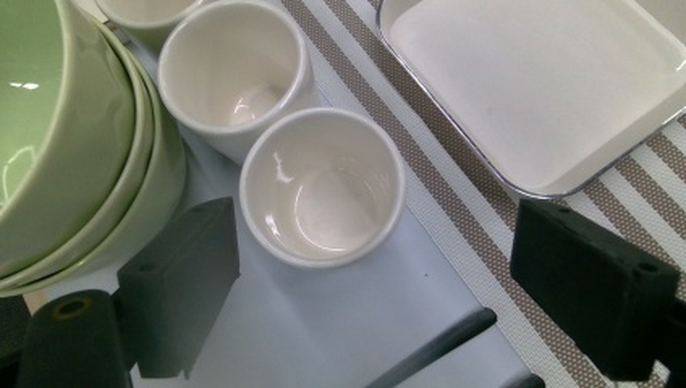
* **nearer of point (207, 117) and point (452, 31):** point (207, 117)
* **depth at point (529, 257) (inches):** 3.3
* **sensor-to-point (16, 134) distance (inches):** 6.8
* **point (406, 62) camera range (inches):** 8.3
